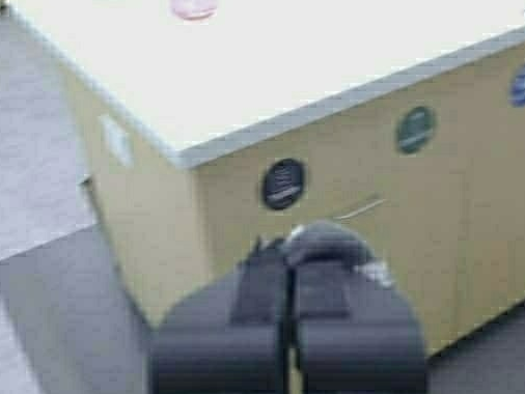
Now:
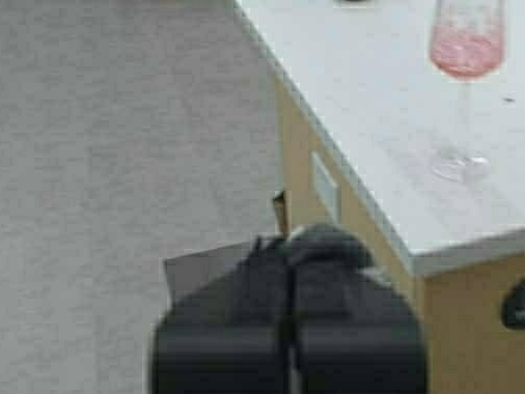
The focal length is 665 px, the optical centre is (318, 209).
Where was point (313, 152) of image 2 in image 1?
[101, 116]
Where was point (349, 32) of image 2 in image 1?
[117, 16]
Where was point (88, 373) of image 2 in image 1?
out of view
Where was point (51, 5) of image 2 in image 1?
out of view
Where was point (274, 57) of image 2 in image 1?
[54, 41]
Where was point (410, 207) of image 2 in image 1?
[174, 124]
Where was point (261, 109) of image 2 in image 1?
[60, 118]
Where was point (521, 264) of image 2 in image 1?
[264, 156]
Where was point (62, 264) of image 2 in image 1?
out of view
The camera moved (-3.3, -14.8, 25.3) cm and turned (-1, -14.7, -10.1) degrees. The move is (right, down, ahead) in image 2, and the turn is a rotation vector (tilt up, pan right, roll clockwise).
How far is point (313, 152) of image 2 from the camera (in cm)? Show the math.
Match in image 1: (101, 116)
Lens distortion: small
Corrected for the turn = (101, 116) rotated by (1, 14.7, 10.1) degrees = (297, 88)
Parallax in y = 88 - 152 = -64 px
Pixels from centre = 88 - 209 = -121 px
Depth = (focal length · move down - pixels from centre · move ahead) / parallax = (665 · (-14.8) - (-121) · 25.3) / (-64) = (-9842 - (-3061.3)) / (-64) = -6780.7 / (-64) = 105.9 cm
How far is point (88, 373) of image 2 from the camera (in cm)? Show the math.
Match in image 1: out of view, so can't triangulate
Depth by eye ≈ 167.7 cm
